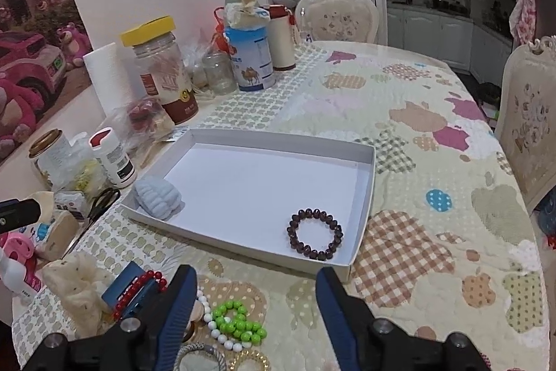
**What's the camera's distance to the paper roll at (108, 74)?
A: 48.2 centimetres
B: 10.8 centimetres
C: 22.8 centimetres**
A

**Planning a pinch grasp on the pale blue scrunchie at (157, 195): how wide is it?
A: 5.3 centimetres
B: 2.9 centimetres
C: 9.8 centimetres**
A

